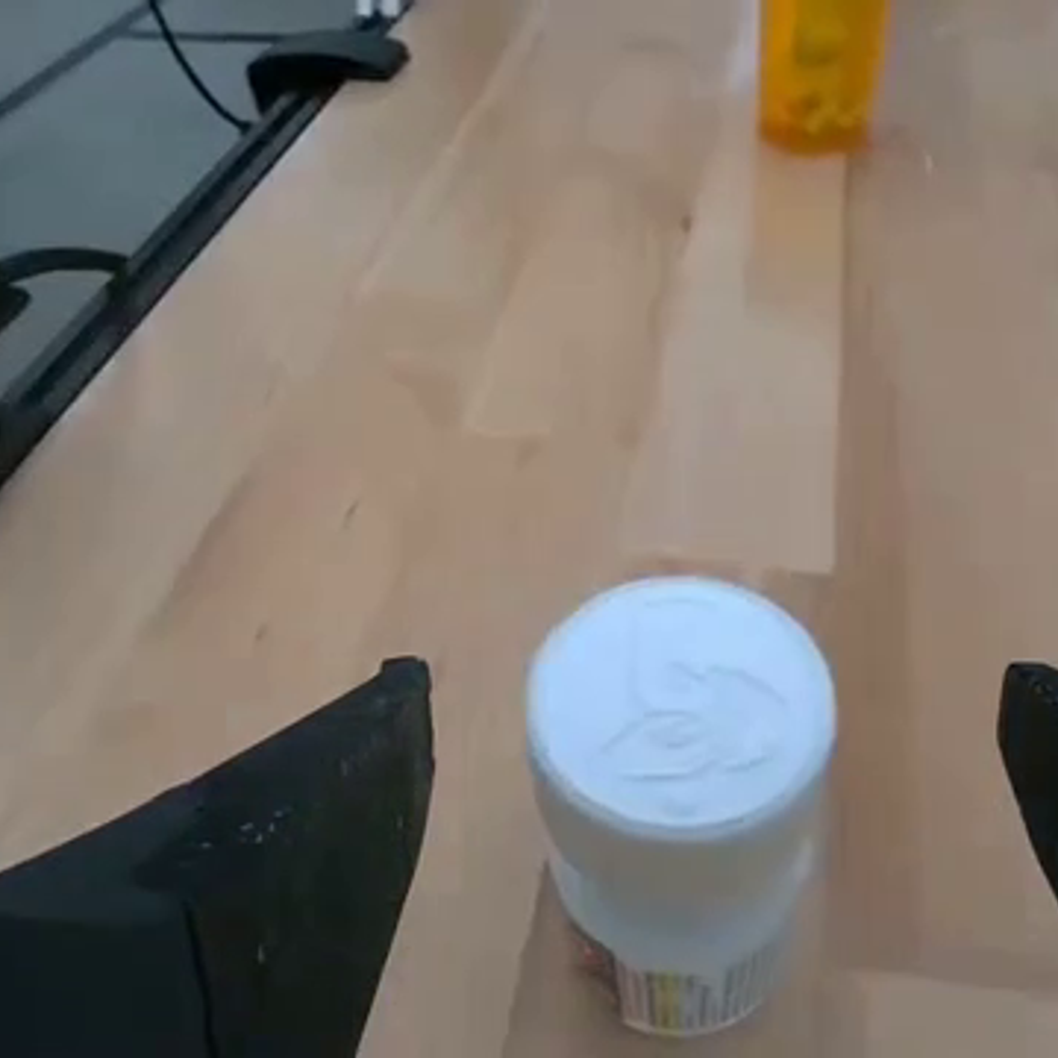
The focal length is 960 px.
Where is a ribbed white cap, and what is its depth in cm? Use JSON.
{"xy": [680, 709], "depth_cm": 9.9}
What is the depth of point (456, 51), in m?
0.391
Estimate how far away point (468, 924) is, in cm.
15.2
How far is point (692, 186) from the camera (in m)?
0.310
